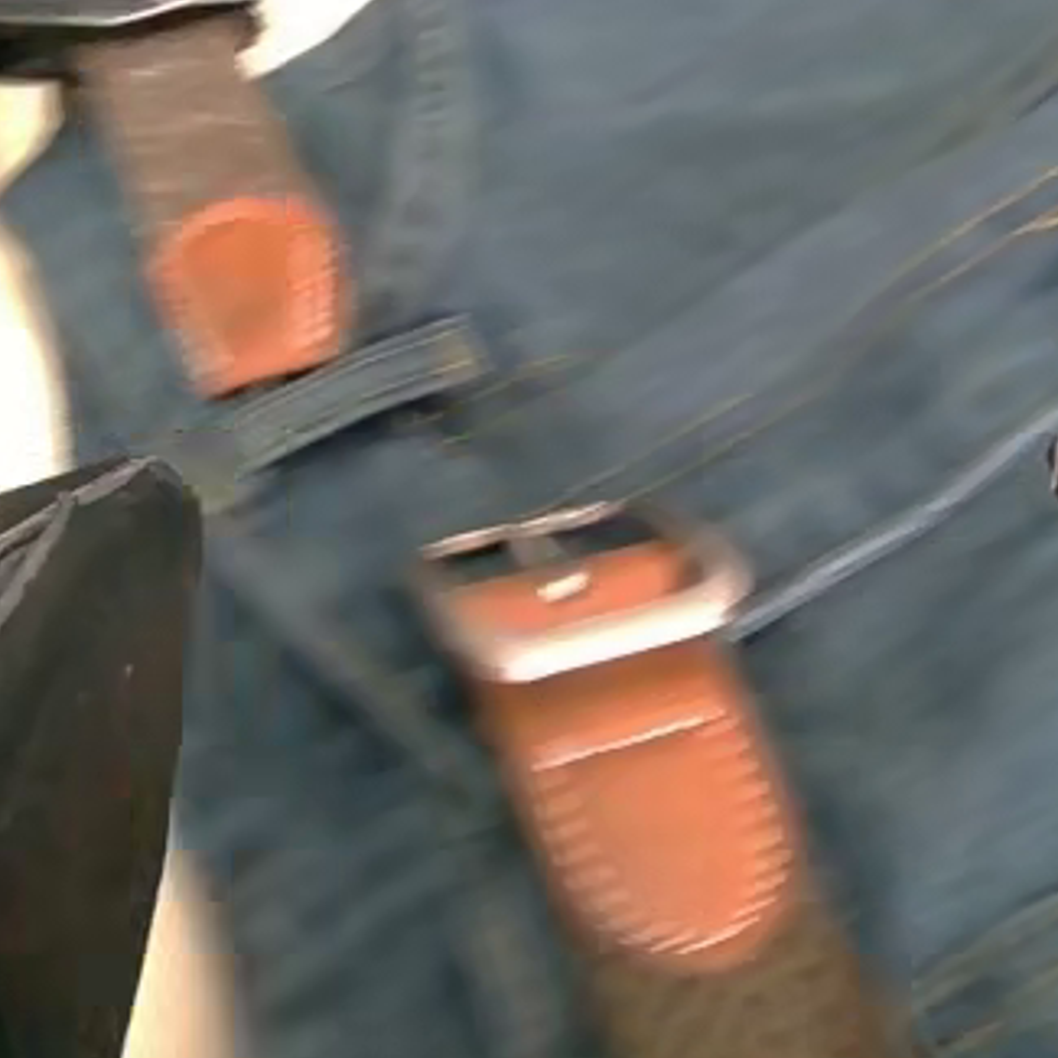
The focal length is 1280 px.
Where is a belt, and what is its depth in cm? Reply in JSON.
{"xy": [747, 1023], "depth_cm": 14.5}
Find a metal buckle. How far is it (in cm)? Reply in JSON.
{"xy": [499, 655], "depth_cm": 17.1}
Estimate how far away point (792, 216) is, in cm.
27.0
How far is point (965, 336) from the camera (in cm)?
22.5
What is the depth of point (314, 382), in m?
0.23
